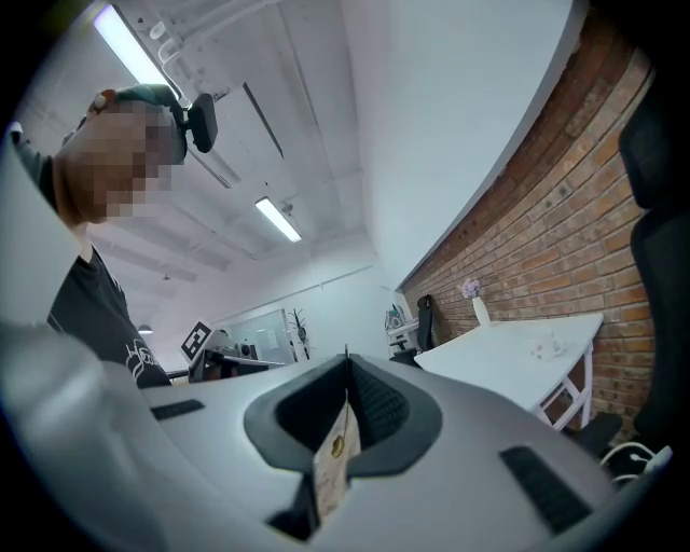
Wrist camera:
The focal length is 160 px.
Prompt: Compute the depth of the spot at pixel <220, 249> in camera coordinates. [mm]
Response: 3318 mm

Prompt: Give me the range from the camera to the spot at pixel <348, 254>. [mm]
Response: 3905 mm

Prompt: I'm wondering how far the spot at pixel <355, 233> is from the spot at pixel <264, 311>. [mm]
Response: 3046 mm

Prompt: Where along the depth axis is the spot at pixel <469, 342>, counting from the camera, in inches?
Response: 32.3 in

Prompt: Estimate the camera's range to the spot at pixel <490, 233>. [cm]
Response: 74.7 cm

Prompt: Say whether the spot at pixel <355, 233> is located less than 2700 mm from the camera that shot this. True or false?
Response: false

